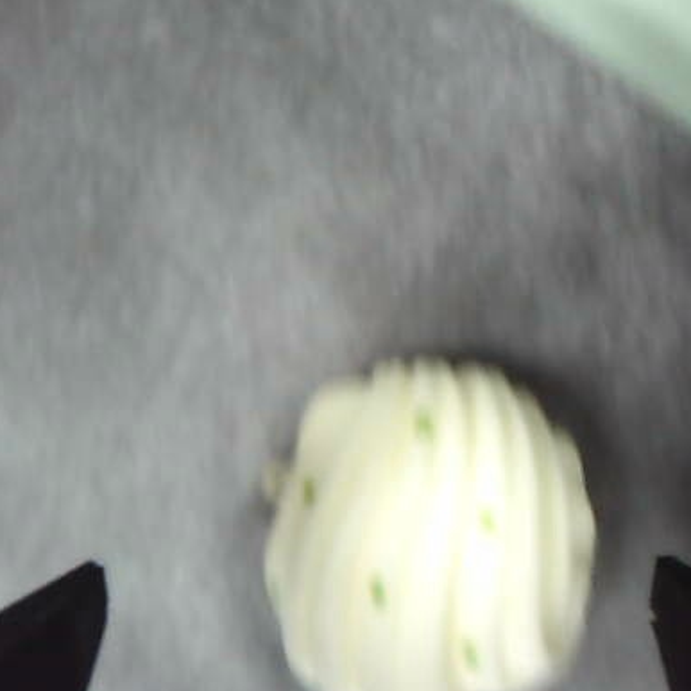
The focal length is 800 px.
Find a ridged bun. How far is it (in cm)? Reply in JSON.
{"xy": [430, 543], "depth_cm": 11.2}
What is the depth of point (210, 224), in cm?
14.8
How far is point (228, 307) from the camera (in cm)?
14.8
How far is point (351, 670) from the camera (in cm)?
11.7
